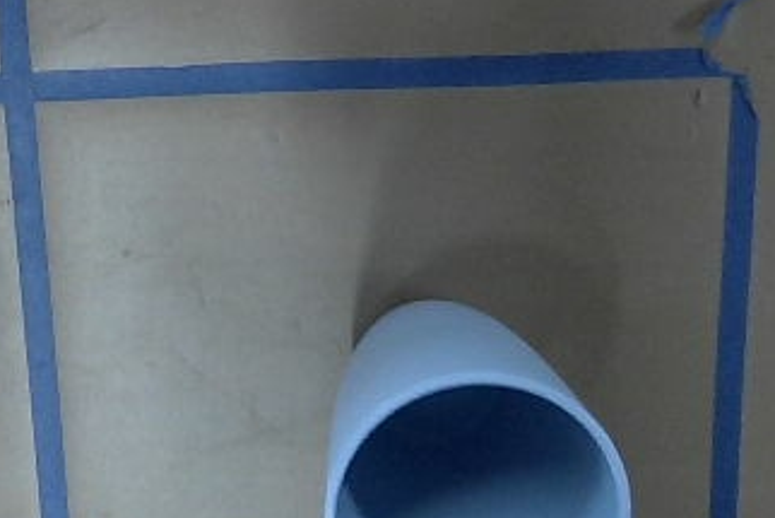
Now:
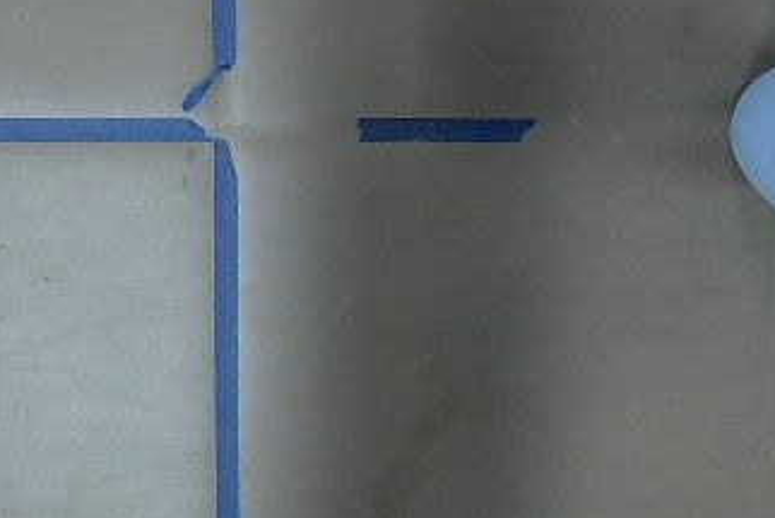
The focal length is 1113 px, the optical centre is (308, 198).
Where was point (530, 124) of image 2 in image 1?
out of view
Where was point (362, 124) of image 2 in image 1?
out of view
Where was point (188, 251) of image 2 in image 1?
[692, 217]
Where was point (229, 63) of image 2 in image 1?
out of view
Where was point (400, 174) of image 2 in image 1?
out of view
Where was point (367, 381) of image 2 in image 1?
out of view
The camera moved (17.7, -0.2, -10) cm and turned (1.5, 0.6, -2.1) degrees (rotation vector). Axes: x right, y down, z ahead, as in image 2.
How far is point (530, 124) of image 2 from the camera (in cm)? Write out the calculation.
In image 1: out of view, so can't triangulate
Estimated depth: about 47.0 cm
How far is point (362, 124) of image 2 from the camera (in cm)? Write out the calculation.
In image 1: out of view, so can't triangulate
Estimated depth: about 47.0 cm
